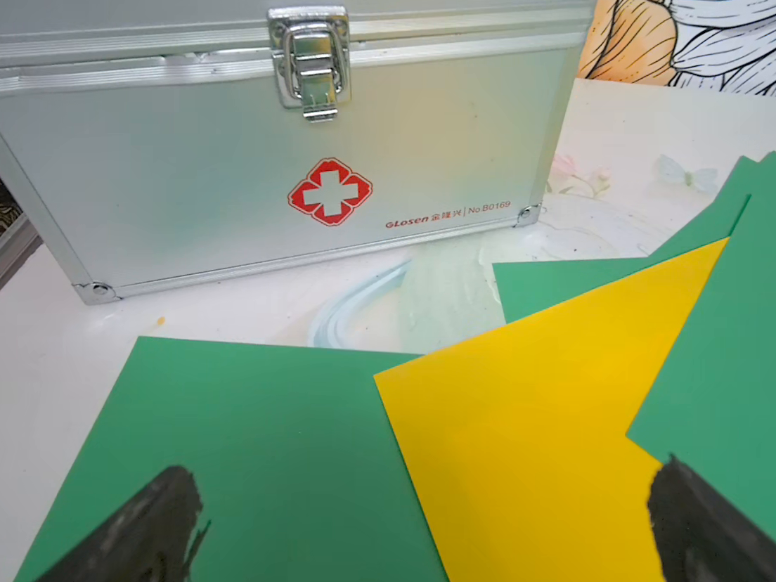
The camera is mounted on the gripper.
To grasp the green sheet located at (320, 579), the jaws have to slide left.
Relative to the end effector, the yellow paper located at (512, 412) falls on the right.
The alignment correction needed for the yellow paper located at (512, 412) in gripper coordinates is 36 millimeters right and 73 millimeters down.
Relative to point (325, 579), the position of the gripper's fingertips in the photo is higher.
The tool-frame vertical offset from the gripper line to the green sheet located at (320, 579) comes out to 86 millimeters down.
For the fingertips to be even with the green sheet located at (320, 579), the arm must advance 32 millimeters.
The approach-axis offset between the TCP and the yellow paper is 88 millimeters.
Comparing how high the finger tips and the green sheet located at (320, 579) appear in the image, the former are higher.
